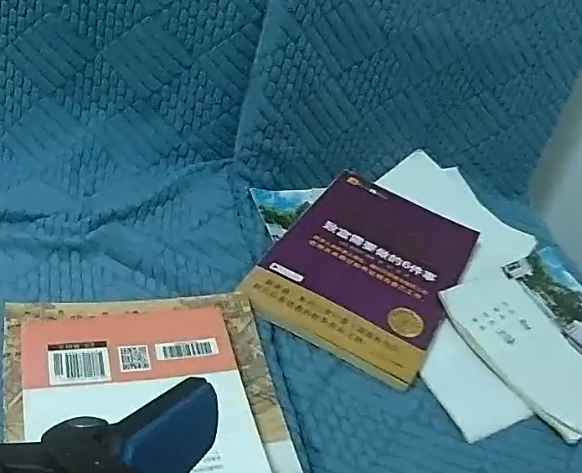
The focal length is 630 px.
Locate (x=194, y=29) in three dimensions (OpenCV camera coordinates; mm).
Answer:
(-94, -188, 553)

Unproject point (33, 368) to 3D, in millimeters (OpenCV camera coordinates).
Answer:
(-174, 85, 386)

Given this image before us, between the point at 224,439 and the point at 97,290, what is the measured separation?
6.74 inches

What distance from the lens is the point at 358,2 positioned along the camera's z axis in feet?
1.74

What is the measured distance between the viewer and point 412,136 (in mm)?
659

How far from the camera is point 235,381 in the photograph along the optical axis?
0.41m

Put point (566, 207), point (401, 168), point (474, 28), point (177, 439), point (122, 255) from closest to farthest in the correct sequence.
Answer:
point (177, 439)
point (122, 255)
point (474, 28)
point (401, 168)
point (566, 207)

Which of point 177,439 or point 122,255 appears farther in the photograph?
point 122,255

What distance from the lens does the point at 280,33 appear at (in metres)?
0.53

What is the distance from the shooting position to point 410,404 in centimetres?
46.3

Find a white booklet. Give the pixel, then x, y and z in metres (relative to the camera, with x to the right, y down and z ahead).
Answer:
(534, 357), at (0.212, 0.109, 0.516)

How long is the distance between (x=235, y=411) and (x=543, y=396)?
10.30 inches

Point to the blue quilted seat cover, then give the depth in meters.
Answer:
(74, 240), 0.497 meters

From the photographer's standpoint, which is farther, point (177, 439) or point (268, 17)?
point (268, 17)

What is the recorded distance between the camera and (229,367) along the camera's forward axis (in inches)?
16.51

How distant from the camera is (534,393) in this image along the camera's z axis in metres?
0.48

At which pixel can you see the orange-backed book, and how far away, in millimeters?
(132, 366), 405 millimeters

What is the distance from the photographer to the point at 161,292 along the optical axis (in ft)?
1.62

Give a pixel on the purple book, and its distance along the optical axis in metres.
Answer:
(367, 274), 0.541 metres

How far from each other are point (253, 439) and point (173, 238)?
216 mm

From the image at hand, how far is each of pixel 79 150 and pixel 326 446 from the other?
1.168ft
